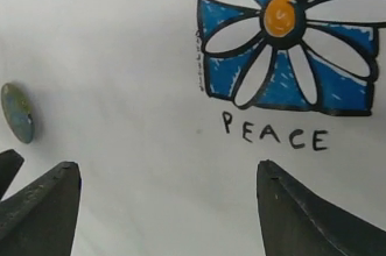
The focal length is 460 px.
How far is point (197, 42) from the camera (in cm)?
19.6
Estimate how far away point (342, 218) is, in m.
0.094
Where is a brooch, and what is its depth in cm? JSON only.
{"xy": [20, 112], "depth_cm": 30.3}
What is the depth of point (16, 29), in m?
0.282
